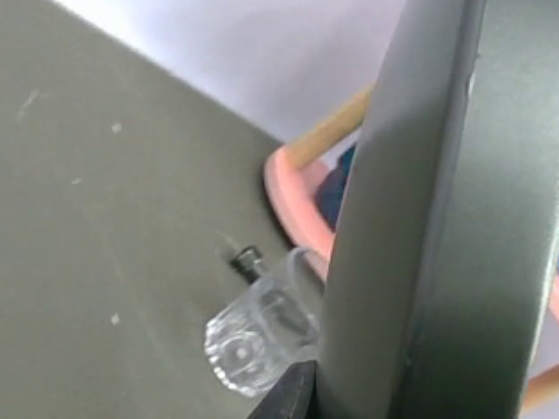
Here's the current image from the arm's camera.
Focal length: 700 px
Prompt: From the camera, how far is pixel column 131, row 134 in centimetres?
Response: roughly 59.1 centimeters

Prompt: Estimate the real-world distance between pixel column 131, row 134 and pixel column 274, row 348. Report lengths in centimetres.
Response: roughly 22.3 centimeters

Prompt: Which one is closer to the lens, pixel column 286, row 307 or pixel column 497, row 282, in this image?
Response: pixel column 497, row 282

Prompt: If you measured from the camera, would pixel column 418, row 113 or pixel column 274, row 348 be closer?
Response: pixel column 418, row 113

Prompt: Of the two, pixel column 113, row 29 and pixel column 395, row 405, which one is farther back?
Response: pixel column 113, row 29

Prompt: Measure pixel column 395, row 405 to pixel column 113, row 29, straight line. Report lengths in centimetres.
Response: roughly 64.8 centimeters

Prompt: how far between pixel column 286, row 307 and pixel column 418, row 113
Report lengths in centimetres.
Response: roughly 39.5 centimeters

